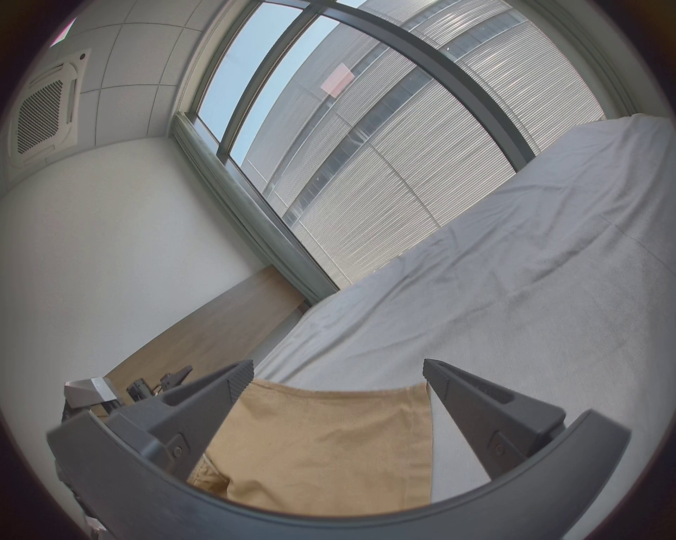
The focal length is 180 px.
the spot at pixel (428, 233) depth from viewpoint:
94.3 cm
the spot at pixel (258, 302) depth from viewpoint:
116.2 cm
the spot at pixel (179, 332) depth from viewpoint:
76.2 cm
